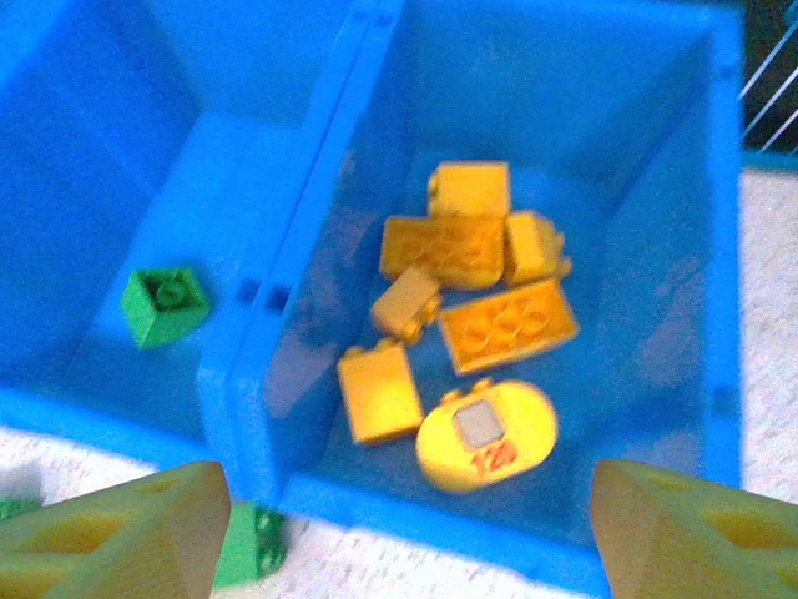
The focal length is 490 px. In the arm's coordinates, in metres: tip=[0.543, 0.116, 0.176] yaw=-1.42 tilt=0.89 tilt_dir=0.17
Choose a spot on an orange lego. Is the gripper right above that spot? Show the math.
Orange lego: pixel (514, 325)
Going straight down, the gripper lands at: (412, 506)
Offset right in the image ≈ 0.052 m
Offset up in the image ≈ 0.085 m
Image right, in the arm's axes = (cos(yaw), sin(yaw)) = (cos(-1.42), sin(-1.42)) = (0.150, -0.989)
Image up, in the arm's axes = (-sin(yaw), cos(yaw)) = (0.989, 0.150)
Move = offset right × image right + offset up × image up = 0.052 × (0.150, -0.989) + 0.085 × (0.989, 0.150) = (0.092, -0.039) m
Goal = tip + move = (0.543, 0.116) + (0.092, -0.039) = (0.635, 0.077) m
Distance to move = √(0.092² + (-0.039)²) = 0.100 m
Lined up (within 0.02 m)? 0.100 ≥ 0.02, so no
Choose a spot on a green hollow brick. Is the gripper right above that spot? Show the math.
Green hollow brick: pixel (165, 302)
Going straight down, the gripper lands at: (412, 506)
Offset right in the image ≈ -0.127 m
Offset up in the image ≈ 0.100 m
Image right, in the arm's axes = (cos(yaw), sin(yaw)) = (cos(-1.42), sin(-1.42)) = (0.150, -0.989)
Image up, in the arm's axes = (-sin(yaw), cos(yaw)) = (0.989, 0.150)
Move = offset right × image right + offset up × image up = -0.127 × (0.150, -0.989) + 0.100 × (0.989, 0.150) = (0.080, 0.141) m
Goal = tip + move = (0.543, 0.116) + (0.080, 0.141) = (0.623, 0.257) m
Distance to move = √(0.080² + 0.141²) = 0.162 m
Lined up (within 0.02 m)? 0.162 ≥ 0.02, so no
